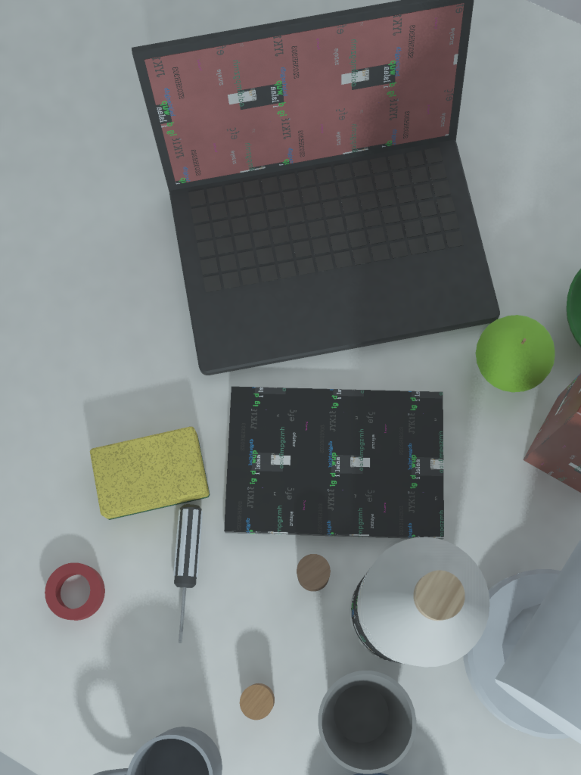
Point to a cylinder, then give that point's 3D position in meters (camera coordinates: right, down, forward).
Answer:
(313, 572), at (0.020, 0.163, 0.857)

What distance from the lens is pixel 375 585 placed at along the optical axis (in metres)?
0.663

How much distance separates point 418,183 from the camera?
996mm

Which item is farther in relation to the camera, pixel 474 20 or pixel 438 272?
pixel 474 20

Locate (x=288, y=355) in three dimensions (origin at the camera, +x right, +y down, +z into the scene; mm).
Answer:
(-2, -31, 951)

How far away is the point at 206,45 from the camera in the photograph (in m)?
0.844

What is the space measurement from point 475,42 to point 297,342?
1.289 feet

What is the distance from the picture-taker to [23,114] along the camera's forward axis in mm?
1039

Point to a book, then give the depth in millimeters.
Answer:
[335, 462], 922 millimeters

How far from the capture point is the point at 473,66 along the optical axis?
3.422 feet

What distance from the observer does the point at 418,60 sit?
90.2cm

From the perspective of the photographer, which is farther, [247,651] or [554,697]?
[247,651]

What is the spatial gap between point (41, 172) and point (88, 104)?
3.60 inches

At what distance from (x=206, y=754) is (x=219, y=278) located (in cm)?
44.6

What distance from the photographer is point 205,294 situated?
3.181 feet

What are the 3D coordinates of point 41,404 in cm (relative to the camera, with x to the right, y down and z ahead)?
(-24.4, 1.7, 95.6)

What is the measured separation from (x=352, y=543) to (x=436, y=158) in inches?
15.83

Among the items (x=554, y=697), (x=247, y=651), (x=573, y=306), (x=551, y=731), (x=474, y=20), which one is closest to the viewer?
(x=554, y=697)

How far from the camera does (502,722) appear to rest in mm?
871
